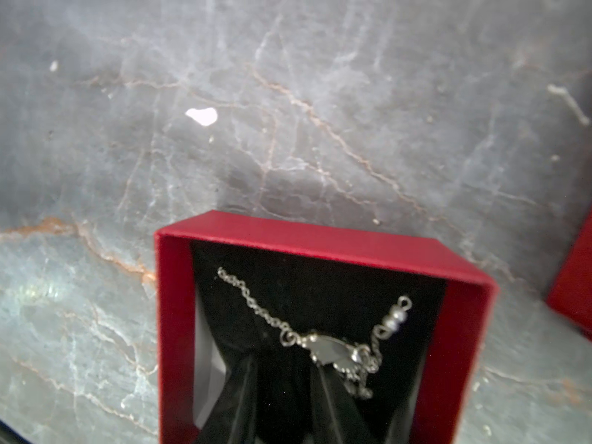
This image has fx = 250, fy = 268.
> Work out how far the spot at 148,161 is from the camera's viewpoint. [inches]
3.7 inches or so.
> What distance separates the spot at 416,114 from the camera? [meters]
About 0.082 meters from the camera.
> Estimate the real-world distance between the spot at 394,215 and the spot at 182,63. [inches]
About 3.6 inches apart.
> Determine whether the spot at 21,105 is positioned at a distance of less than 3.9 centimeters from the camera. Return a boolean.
false
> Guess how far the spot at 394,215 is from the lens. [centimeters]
That's 8.8 centimeters.
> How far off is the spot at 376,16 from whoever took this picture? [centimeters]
7.9 centimeters from the camera.
